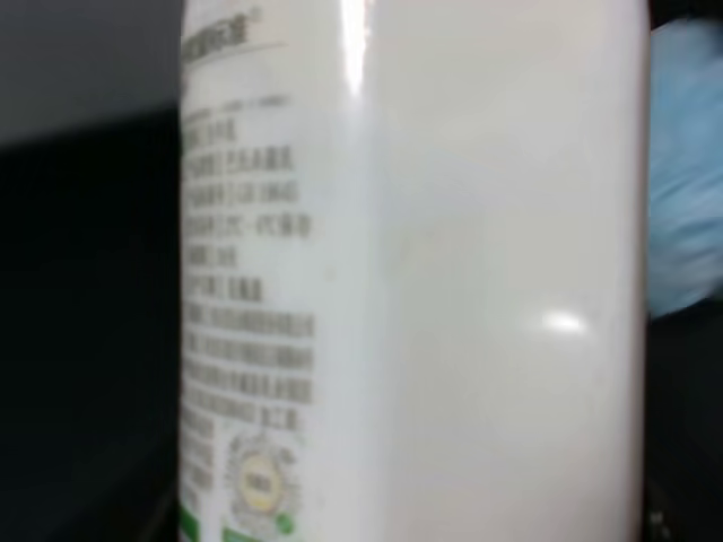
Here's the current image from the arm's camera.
depth at point x=162, y=247: 14.8 inches
point x=70, y=324 observed depth: 14.0 inches
point-to-point distance point x=162, y=247–point x=27, y=210: 3.0 inches
point x=714, y=367 z-depth: 14.4 inches
camera range to point x=27, y=210: 14.9 inches
